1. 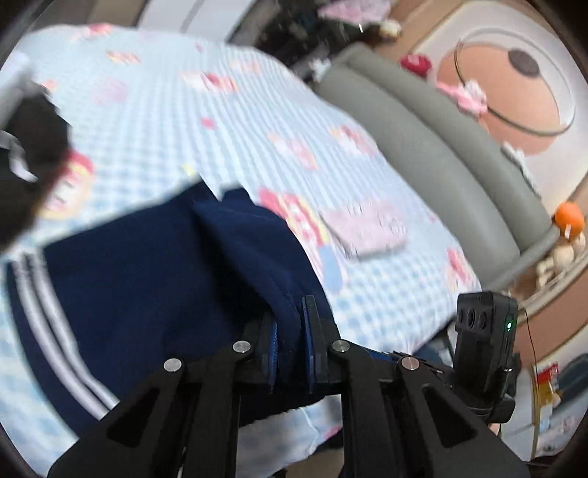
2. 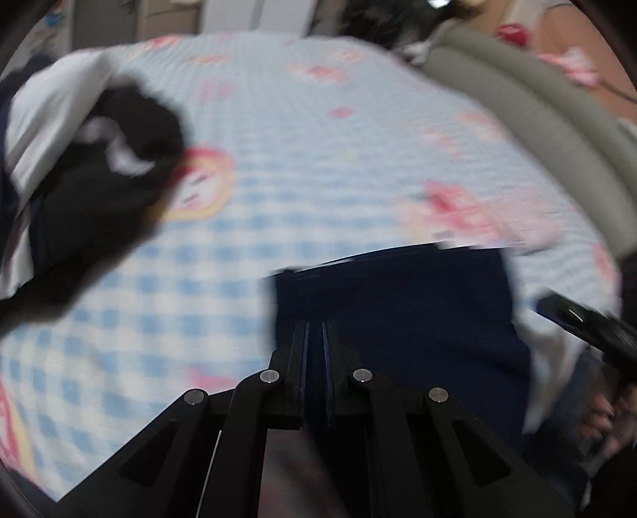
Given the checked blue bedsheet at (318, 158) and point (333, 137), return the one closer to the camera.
The checked blue bedsheet at (318, 158).
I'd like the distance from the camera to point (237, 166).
~20.6 centimeters.
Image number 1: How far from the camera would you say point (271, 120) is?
~60.0 centimeters.
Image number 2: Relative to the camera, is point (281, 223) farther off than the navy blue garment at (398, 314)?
Yes.
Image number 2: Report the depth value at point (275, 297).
~14.7 centimeters.
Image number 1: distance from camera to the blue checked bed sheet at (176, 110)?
~37.7 centimeters.
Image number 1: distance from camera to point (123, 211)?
~20.8 centimeters.
